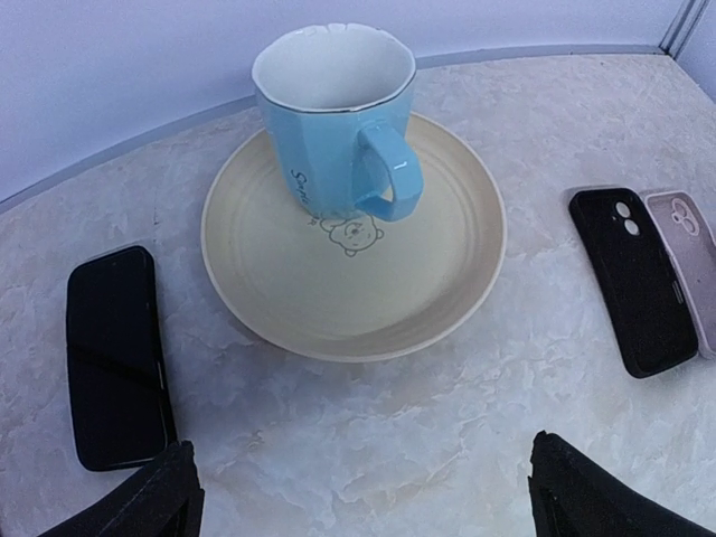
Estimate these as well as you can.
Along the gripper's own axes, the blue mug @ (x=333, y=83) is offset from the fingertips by 0.015 metres left, 0.091 metres up and 0.174 metres forward.
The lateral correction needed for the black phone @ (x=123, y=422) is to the left.
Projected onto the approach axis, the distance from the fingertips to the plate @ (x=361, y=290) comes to 0.155 metres.
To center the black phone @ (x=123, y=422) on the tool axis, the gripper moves 0.146 metres left and 0.086 metres down.
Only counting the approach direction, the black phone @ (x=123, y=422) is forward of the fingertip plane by 0.078 metres.
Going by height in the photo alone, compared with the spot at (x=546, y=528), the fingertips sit higher.
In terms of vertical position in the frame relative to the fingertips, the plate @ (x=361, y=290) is further up.
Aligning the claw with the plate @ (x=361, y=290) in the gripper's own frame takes 0.001 metres right and 0.034 metres down.
